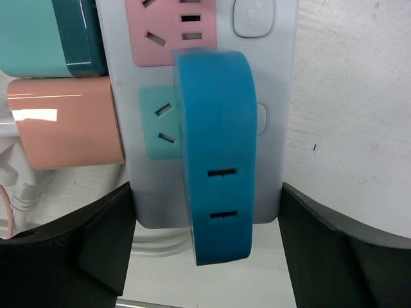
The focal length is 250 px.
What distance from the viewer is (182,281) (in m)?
0.20

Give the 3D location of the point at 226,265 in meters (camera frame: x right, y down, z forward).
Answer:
(0.013, 0.083, 0.193)

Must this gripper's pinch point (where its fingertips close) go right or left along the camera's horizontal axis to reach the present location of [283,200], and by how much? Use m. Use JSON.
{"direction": "right", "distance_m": 0.040}

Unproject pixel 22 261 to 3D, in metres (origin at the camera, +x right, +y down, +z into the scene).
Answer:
(-0.042, 0.023, 0.056)

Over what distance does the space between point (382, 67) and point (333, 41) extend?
1.25 inches

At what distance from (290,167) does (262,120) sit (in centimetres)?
5.7

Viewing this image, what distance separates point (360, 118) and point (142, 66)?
123 millimetres

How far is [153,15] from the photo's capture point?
9.2cm

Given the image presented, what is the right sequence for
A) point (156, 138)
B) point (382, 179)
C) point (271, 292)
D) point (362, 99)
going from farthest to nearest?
point (271, 292) → point (382, 179) → point (362, 99) → point (156, 138)

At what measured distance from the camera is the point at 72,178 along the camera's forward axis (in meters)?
0.16

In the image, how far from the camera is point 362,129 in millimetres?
147

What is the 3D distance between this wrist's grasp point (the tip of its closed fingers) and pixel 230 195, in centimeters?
8.7

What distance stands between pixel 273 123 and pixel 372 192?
0.10 metres

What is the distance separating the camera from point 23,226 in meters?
0.17

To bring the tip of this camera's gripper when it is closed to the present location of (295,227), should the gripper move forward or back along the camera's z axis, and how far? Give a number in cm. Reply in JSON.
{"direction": "back", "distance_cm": 3.4}

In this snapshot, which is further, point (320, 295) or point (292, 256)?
point (292, 256)

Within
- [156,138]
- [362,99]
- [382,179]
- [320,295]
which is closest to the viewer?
[320,295]

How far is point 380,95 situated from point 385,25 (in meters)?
0.04

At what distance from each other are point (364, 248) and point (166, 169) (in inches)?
3.26

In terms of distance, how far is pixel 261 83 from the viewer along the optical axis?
10.5cm

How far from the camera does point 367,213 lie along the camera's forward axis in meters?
0.17

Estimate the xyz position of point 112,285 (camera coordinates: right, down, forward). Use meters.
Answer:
(-0.042, 0.054, 0.107)

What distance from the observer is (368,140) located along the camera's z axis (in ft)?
0.49

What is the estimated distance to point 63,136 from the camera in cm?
10.8

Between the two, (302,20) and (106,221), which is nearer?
(106,221)

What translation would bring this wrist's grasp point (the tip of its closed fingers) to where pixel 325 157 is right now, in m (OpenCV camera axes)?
(0.072, -0.019, 0.005)

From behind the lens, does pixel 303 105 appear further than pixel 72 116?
Yes
